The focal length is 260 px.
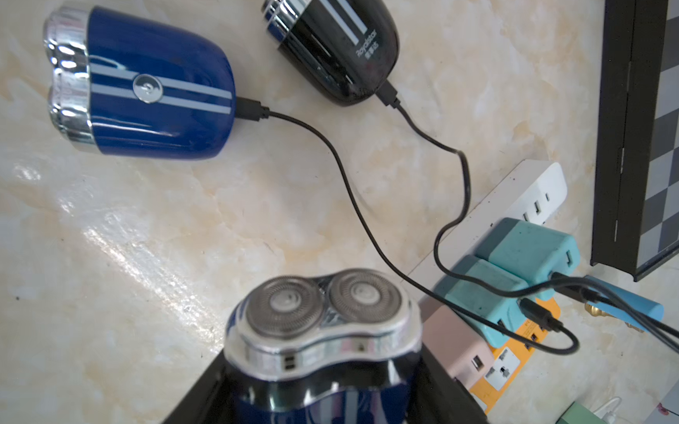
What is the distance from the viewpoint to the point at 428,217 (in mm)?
215

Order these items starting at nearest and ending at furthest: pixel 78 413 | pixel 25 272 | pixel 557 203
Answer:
pixel 25 272
pixel 78 413
pixel 557 203

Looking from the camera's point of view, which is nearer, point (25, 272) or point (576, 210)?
point (25, 272)

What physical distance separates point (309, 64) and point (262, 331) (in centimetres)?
12.0

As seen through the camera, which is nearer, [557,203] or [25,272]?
[25,272]

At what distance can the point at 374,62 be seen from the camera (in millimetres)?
137

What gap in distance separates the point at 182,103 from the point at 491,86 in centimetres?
21.8

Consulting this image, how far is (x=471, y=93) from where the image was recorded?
0.203 m

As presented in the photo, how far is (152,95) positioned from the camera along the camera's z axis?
10.0 centimetres

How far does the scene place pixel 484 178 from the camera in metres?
0.228

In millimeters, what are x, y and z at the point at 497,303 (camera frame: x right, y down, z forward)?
(94, 51, 163)

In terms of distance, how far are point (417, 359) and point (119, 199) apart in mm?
158

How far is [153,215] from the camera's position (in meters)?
0.141

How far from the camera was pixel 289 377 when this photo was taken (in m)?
0.064

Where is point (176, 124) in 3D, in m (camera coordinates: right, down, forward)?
(-0.071, -0.035, 0.108)

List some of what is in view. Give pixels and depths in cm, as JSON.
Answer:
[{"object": "black shaver", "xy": [332, 37], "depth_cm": 12.6}, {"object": "blue electric shaver", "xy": [321, 329], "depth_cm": 6.7}]

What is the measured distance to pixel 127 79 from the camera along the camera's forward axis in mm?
95

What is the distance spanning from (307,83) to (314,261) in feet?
0.362
